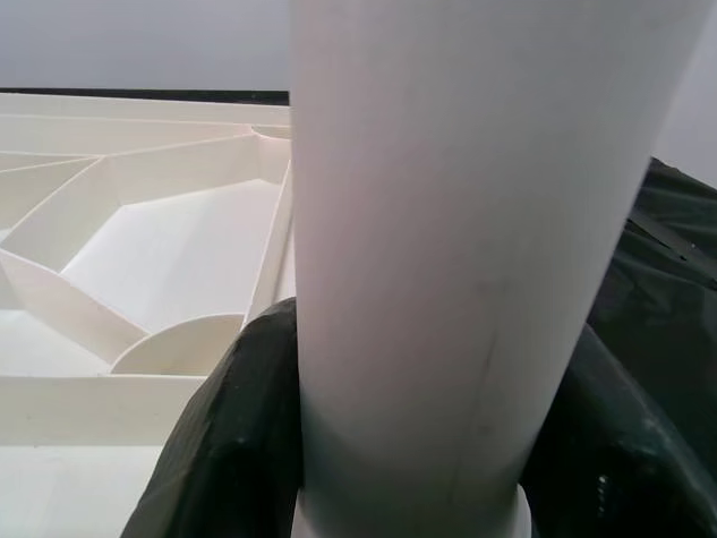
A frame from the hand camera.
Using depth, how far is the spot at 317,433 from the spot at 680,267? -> About 11.1 inches
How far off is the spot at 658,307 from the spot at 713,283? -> About 2.1 inches
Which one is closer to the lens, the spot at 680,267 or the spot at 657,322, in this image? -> The spot at 657,322
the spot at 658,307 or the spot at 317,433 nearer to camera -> The spot at 317,433
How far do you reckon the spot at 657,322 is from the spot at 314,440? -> About 8.6 inches
